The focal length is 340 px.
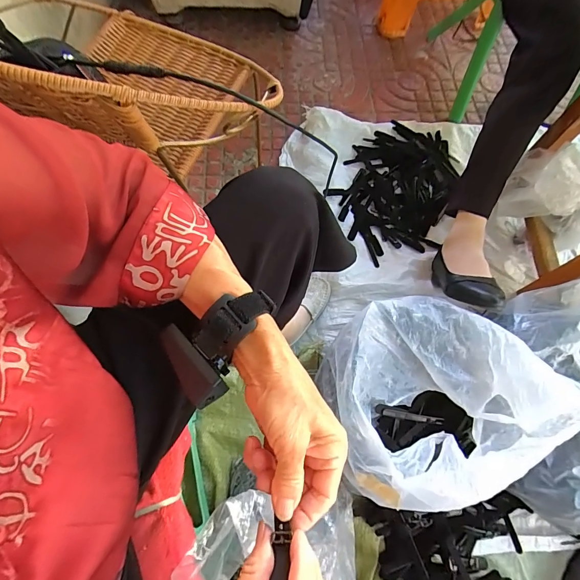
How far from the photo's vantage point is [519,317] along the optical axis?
0.563m

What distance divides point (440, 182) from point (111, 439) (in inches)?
32.81

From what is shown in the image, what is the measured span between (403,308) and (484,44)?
2.148 feet

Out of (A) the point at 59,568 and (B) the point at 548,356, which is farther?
(B) the point at 548,356

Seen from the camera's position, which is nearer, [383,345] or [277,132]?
[383,345]

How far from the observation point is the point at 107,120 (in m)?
0.331

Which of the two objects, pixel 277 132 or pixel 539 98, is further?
pixel 277 132

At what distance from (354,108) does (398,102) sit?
122mm

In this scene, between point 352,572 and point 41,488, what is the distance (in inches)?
14.57

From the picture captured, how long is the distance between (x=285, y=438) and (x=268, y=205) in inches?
7.97

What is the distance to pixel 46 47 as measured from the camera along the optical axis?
0.348m

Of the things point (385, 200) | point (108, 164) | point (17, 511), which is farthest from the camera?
point (385, 200)

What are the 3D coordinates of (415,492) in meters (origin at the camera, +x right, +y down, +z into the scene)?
(0.155, 0.251, 0.425)

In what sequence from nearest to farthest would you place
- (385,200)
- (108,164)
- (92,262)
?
(108,164) → (92,262) → (385,200)

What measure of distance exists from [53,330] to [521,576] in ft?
2.432

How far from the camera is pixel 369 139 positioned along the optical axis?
0.852m

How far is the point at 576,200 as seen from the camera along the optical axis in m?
0.589

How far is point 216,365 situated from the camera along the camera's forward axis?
27.3 cm

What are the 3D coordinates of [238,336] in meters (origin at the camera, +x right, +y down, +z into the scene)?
(-0.039, 0.035, 0.259)

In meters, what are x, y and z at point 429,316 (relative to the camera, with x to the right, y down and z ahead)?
(0.221, 0.042, 0.542)

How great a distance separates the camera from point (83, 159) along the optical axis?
0.792ft

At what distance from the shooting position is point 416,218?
0.793 m

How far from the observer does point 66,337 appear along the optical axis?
27.2 cm
